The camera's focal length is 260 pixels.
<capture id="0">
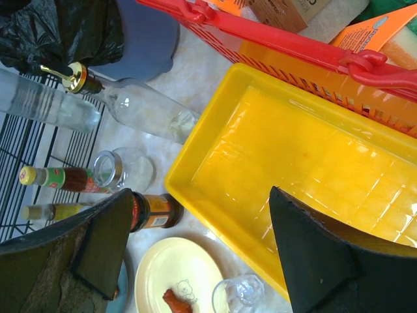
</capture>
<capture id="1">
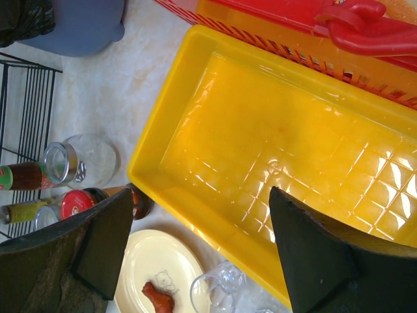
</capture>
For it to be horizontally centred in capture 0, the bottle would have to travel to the right.
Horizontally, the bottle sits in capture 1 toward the left.
